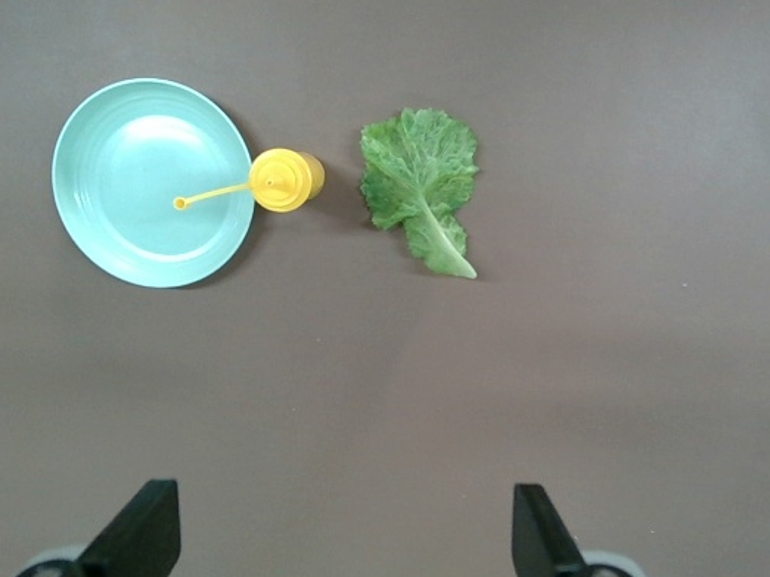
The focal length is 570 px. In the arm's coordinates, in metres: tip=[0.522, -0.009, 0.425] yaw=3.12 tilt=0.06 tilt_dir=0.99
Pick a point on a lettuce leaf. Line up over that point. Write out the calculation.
Lettuce leaf: at (419, 152)
Going straight down, the gripper lands at: (387, 277)
Gap right in the image ≈ 0.032 m
Gap up in the image ≈ 0.123 m
Image right, in the arm's axes = (cos(yaw), sin(yaw)) = (cos(3.12), sin(3.12)) = (-1.000, 0.022)
Image up, in the arm's axes = (-sin(yaw), cos(yaw)) = (-0.022, -1.000)
Move = gap right * image right + gap up * image up = 0.032 * (-1.000, 0.022) + 0.123 * (-0.022, -1.000) = (-0.035, -0.122) m
New position = tip + move = (0.522, -0.009) + (-0.035, -0.122) = (0.487, -0.131) m
Length of the move = sqrt((-0.035)^2 + (-0.122)^2) = 0.127 m
Already lined up (within 0.02 m)? 0.127 >= 0.02, so no
